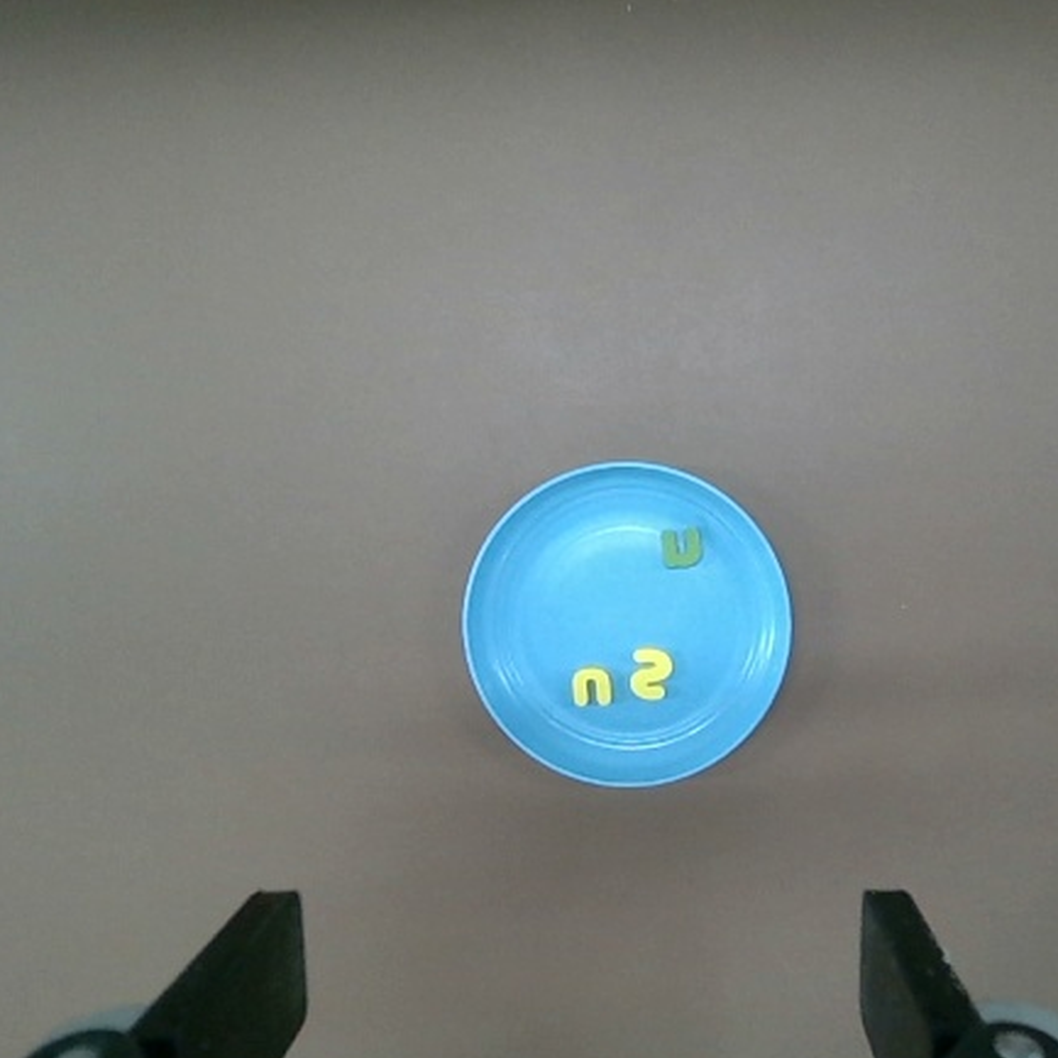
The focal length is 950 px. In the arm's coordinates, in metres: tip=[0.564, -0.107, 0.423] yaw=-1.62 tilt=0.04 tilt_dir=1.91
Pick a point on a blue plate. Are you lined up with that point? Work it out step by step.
Blue plate: pixel (624, 597)
Going straight down, the gripper lands at: (655, 583)
Error right in the image ≈ -0.020 m
Error up in the image ≈ -0.008 m
Image right, in the arm's axes = (cos(yaw), sin(yaw)) = (cos(-1.62), sin(-1.62)) = (-0.049, -0.999)
Image up, in the arm's axes = (-sin(yaw), cos(yaw)) = (0.999, -0.049)
Move = error right × image right + error up × image up = -0.020 × (-0.049, -0.999) + (-0.008) × (0.999, -0.049) = (-0.007, 0.020) m
Target = tip + move = (0.564, -0.107) + (-0.007, 0.020) = (0.557, -0.087) m
Length of the move = √((-0.007)² + 0.020²) = 0.021 m
Lined up (within 0.02 m)? 0.021 ≥ 0.02, so no
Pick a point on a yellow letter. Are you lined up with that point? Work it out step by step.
Yellow letter: pixel (651, 678)
Going straight down, the gripper lands at: (655, 583)
Error right in the image ≈ -0.004 m
Error up in the image ≈ -0.058 m
Image right, in the arm's axes = (cos(yaw), sin(yaw)) = (cos(-1.62), sin(-1.62)) = (-0.049, -0.999)
Image up, in the arm's axes = (-sin(yaw), cos(yaw)) = (0.999, -0.049)
Move = error right × image right + error up × image up = -0.004 × (-0.049, -0.999) + (-0.058) × (0.999, -0.049) = (-0.058, 0.007) m
Target = tip + move = (0.564, -0.107) + (-0.058, 0.007) = (0.506, -0.100) m
Length of the move = √((-0.058)² + 0.007²) = 0.058 m
Lined up (within 0.02 m)? 0.058 ≥ 0.02, so no
